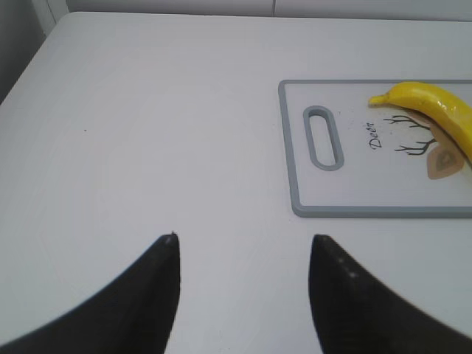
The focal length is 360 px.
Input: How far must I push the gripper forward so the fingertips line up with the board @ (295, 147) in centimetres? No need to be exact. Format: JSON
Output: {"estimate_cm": 33}
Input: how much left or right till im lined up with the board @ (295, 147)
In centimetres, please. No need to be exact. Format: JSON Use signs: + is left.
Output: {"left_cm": -7}
